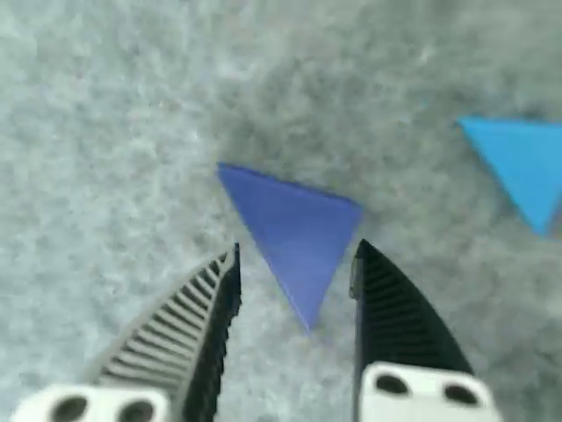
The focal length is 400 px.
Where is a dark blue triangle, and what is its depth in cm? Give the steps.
Position in the image: (301, 226)
Edges: (260, 249), (346, 198)
Size in pixels = √((346 − 260)² + (249 − 198)²) = 100 px
Actual size ≈ 2.8 cm
Distance from the camera = focal length × actual size / size in pixels = 400 × 2.8 / 100 = 11.2 cm
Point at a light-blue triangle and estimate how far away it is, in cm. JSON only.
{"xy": [522, 149], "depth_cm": 10.5}
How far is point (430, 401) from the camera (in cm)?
6.8
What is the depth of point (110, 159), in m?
0.111
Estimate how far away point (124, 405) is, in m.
0.067
